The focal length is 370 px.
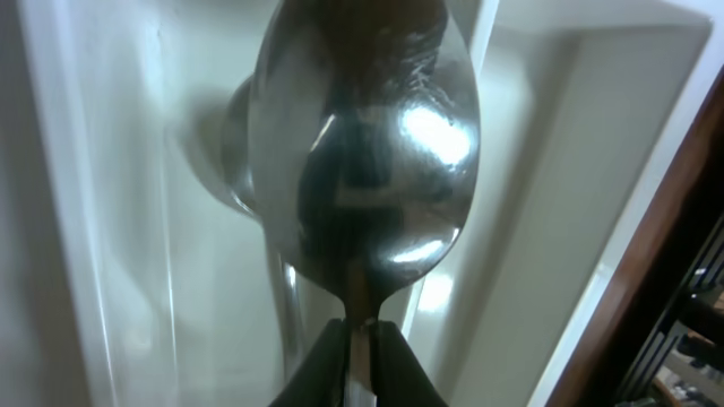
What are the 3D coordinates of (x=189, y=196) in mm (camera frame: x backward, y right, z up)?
(-141, -65, 2)

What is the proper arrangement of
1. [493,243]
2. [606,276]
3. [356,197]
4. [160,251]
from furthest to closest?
[493,243]
[606,276]
[160,251]
[356,197]

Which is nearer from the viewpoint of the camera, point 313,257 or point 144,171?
point 313,257

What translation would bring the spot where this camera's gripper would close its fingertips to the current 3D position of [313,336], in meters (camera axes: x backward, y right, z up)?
(-0.091, -0.023, -0.033)

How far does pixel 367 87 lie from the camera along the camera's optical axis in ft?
0.215

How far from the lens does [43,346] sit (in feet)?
0.460

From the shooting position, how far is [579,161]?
0.587 ft

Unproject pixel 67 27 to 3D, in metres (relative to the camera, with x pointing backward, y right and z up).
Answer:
(-0.103, -0.082, 0.049)

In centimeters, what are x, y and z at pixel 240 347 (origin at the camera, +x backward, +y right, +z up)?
(-18.1, -5.8, -7.2)

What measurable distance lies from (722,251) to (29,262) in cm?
46.3

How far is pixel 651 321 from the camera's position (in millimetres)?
333

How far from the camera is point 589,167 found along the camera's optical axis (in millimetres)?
175

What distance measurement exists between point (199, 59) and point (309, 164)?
0.082 meters

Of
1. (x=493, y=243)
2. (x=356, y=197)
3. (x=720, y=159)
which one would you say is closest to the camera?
(x=356, y=197)

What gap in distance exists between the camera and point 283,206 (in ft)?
0.237

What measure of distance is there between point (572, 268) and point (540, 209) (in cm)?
3.4

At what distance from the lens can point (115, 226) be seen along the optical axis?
0.418ft

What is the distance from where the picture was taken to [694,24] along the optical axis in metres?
0.134

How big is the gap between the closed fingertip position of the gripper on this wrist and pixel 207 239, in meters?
0.086

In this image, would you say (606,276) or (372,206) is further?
(606,276)

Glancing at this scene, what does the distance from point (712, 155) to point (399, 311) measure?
27.4cm

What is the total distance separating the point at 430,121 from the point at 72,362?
17.1 centimetres

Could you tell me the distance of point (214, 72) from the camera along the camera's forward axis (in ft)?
0.417

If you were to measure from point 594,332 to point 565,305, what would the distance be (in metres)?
0.166

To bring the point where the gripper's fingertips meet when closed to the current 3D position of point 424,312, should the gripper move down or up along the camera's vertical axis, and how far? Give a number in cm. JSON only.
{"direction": "down", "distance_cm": 3.0}

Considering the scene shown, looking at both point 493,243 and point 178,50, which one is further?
point 493,243

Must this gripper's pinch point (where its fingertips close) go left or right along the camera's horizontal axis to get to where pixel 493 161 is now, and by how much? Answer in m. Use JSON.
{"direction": "right", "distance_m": 0.069}
